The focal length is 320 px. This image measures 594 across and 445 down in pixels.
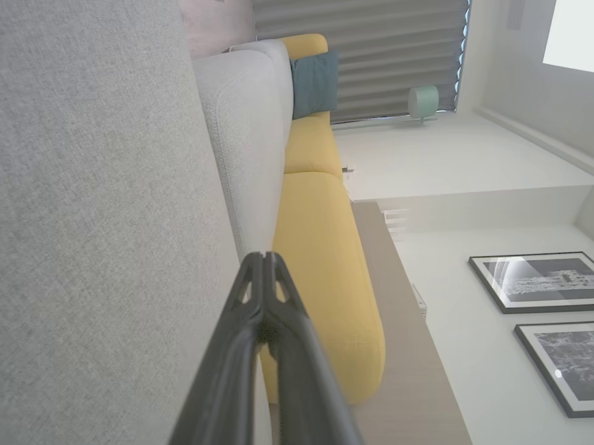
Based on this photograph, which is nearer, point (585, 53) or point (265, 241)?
point (265, 241)

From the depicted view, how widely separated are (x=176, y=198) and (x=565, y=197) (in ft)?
8.301

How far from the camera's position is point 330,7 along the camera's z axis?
3.213 meters

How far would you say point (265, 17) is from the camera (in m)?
3.227

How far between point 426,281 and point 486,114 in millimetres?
2536

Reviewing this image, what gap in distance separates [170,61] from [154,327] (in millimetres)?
242

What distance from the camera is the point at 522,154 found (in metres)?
2.536

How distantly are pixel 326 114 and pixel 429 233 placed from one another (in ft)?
4.609

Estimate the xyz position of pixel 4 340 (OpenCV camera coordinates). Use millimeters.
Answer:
(-120, 49, 113)

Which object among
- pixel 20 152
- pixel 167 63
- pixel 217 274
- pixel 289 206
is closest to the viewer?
pixel 20 152

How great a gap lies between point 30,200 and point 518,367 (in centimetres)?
168.6

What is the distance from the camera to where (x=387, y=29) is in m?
3.338

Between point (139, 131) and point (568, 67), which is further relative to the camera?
point (568, 67)

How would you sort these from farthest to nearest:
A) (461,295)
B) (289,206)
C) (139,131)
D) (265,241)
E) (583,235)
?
(583,235) > (461,295) > (289,206) > (265,241) > (139,131)

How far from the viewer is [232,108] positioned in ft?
2.090

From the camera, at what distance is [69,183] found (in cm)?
15.1

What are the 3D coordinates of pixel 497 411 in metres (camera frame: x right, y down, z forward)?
(0.734, 0.694, 1.187)

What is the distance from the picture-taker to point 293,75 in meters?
2.554

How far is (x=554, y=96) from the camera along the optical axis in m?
2.628

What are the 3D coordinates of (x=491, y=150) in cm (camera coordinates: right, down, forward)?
(153.1, -56.9, 266.7)

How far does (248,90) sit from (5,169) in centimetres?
74.0

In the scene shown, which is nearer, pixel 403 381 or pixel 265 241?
pixel 265 241

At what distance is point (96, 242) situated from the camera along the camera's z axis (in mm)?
166
